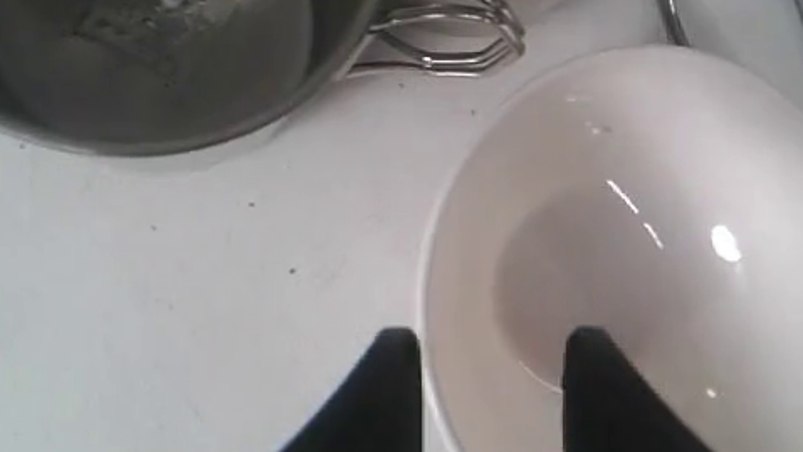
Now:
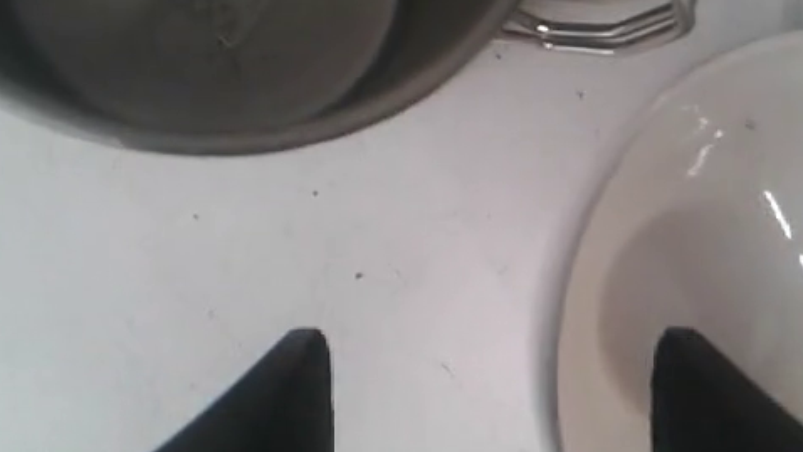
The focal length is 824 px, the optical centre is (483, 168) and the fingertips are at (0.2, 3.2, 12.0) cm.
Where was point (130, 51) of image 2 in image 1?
[92, 96]
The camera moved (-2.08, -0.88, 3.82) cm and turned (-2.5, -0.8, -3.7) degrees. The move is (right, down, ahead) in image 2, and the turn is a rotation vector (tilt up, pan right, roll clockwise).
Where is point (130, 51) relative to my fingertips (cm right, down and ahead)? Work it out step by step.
Match in image 1: (92, 96)
Lens distortion: small, but the point shifts too little to triangulate reliably
Estimated depth: about 16.0 cm
Right of the camera = (x - centre x) * depth / focal length = (130 - 483) * 16.0 / 824 = -6.9 cm
Down from the camera = (y - centre y) * depth / focal length = (51 - 168) * 16.0 / 824 = -2.3 cm
Offset = (right, down, depth) - fingertips = (-6.9, -2.3, 16.0) - (0.2, 3.2, 12.0) = (-7.1, -5.5, 4.0) cm
Between the fingers? no
